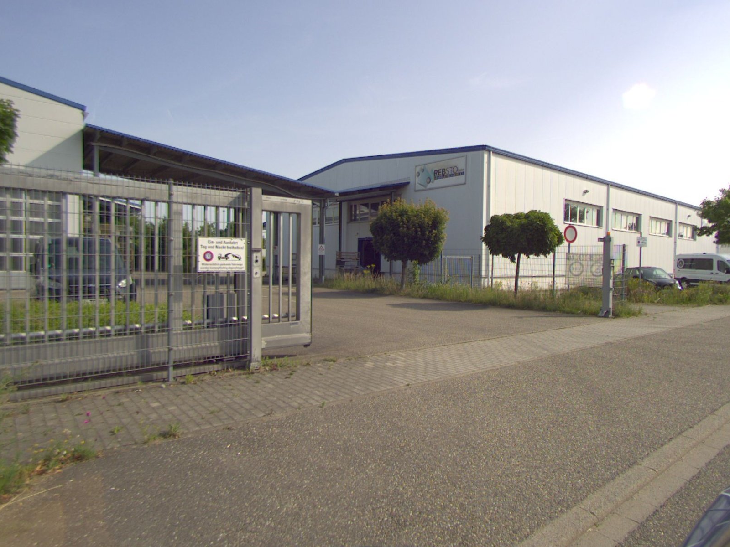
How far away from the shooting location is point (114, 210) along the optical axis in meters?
4.96

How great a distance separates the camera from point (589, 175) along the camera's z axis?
3202cm

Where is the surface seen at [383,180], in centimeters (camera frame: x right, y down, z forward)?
(125, -615, 3115)

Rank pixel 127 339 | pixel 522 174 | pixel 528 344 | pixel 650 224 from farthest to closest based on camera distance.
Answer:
pixel 650 224 > pixel 522 174 > pixel 528 344 > pixel 127 339

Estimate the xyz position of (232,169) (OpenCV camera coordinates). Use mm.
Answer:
(-6740, -5079, 23084)

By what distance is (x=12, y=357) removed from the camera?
442 centimetres

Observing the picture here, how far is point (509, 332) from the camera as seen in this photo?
357 inches

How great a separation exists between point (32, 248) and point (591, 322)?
36.5ft

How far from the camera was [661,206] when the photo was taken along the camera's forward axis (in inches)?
1620

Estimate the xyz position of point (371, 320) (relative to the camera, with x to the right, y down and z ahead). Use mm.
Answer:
(144, 1066, 10678)

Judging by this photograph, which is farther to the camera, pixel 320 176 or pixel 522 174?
pixel 320 176

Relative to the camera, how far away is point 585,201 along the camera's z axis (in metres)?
32.3

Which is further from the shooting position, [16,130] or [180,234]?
[16,130]

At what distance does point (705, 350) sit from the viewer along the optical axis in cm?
794

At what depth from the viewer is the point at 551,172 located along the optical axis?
28.9m

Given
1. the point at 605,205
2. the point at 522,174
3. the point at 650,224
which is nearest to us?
the point at 522,174

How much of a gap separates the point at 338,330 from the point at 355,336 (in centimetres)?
80

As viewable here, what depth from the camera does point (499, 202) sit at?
83.4 feet

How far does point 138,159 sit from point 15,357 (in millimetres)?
20099

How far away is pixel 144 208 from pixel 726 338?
10.9 metres

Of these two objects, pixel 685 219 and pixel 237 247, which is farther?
pixel 685 219

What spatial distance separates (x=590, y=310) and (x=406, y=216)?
7.92 m

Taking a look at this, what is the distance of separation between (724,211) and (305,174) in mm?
31830
